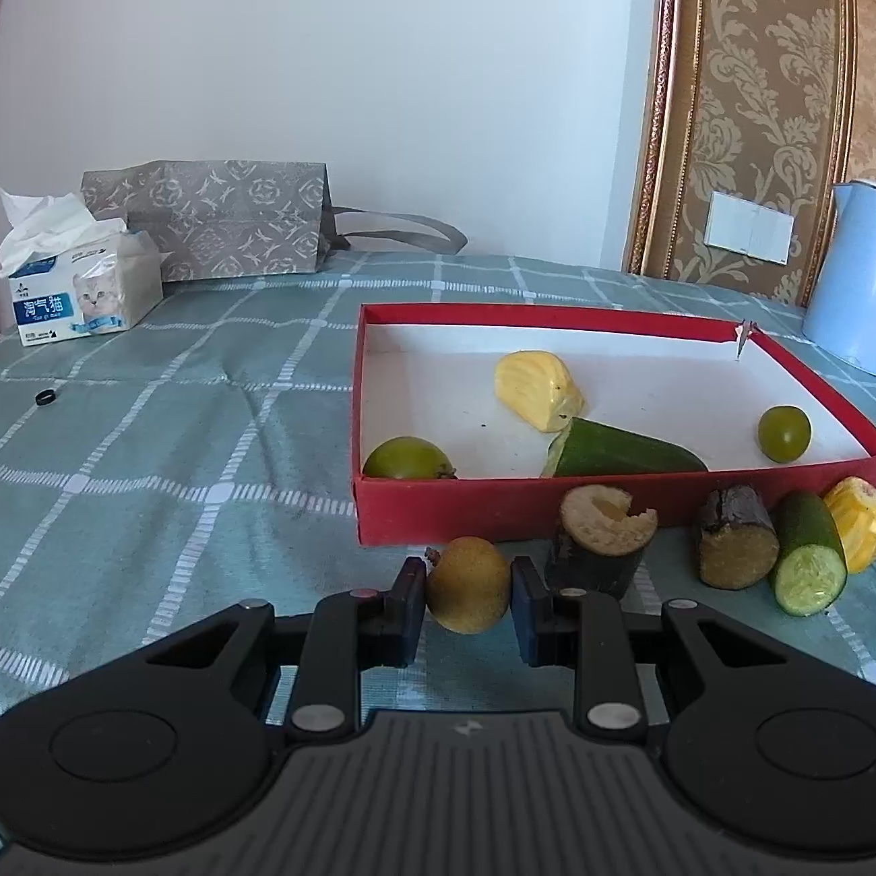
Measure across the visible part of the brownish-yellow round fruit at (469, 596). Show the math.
Actual span ~ 2.9 cm
Endpoints: (468, 536), (470, 635)
Span in the image = sqrt((470 - 468)**2 + (635 - 536)**2) = 99 px
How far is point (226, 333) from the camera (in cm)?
35.6
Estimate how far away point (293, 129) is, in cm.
64.0
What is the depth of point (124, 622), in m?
0.144
